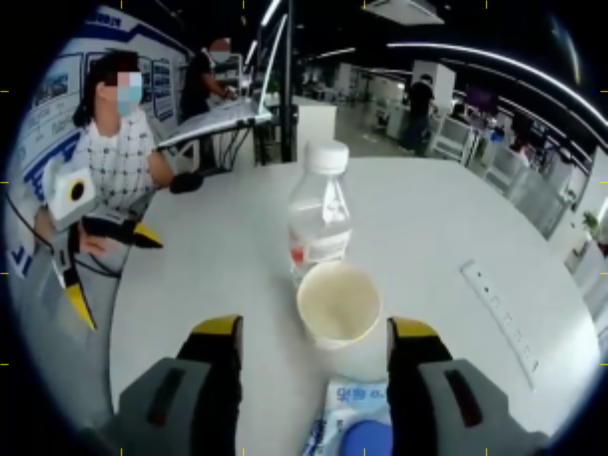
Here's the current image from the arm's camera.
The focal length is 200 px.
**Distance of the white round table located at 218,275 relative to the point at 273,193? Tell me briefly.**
Around 22 cm.

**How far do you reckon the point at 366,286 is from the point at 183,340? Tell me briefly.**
Roughly 22 cm.

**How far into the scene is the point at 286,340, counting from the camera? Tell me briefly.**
The camera is 19 cm from the point at 286,340.

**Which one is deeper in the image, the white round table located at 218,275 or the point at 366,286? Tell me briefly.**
The farther one is the white round table located at 218,275.

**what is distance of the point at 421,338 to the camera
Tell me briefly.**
Somewhere near 8 cm.

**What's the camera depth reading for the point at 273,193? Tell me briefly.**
Maybe 41 cm.

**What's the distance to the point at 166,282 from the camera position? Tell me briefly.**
The camera is 23 cm from the point at 166,282.

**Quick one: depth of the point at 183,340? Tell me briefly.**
Its depth is about 17 cm.

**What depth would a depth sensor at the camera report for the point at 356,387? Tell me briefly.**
14 cm, roughly.

